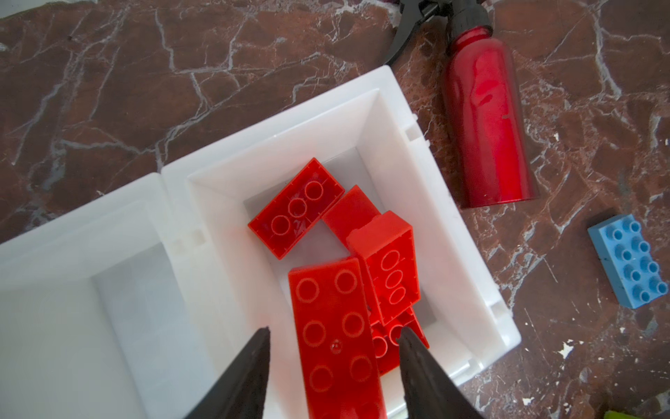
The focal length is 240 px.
- In the picture, if the red spray bottle at pixel 480,88 slid a little to the left, would the sideways gap between the red spray bottle at pixel 480,88 and the red lego at pixel 310,194 widen?
- no
- Is a rightward move in the image the correct choice for getting from the red spray bottle at pixel 480,88 to the red lego at pixel 310,194?
- no
